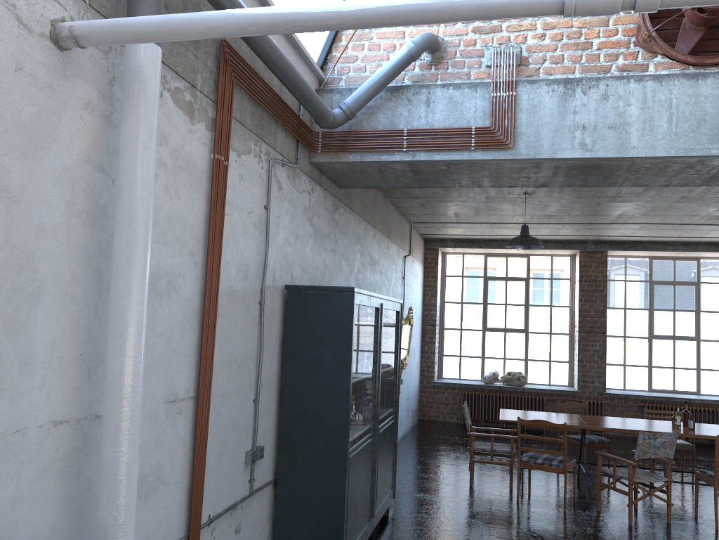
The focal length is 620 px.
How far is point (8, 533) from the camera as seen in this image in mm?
2249

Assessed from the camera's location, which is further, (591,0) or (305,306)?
(305,306)

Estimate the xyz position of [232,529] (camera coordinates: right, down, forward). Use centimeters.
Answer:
(-85, 172, 414)

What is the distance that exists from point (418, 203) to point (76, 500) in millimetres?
7622

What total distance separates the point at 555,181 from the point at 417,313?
7.13 m

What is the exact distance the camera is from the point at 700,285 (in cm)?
1306

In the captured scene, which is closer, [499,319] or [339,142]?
[339,142]

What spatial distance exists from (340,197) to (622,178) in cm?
277

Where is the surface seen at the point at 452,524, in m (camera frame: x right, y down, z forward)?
(0.96, 2.61, 6.41)

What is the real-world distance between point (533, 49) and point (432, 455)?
651 cm

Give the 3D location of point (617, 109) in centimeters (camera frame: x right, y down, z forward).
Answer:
(207, -128, 499)

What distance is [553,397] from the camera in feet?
41.6

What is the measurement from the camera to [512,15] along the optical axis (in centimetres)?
205

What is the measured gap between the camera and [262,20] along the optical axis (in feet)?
7.28

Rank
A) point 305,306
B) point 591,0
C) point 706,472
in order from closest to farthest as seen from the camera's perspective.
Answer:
point 591,0, point 305,306, point 706,472

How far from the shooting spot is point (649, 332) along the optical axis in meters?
13.2

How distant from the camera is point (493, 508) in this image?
7047mm

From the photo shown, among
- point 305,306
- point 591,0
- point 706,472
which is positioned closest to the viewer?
point 591,0

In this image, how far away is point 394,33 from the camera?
18.3 ft

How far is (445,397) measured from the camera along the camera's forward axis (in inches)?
523

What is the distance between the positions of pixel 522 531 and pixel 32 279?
551cm

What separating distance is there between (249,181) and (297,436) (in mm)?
1975
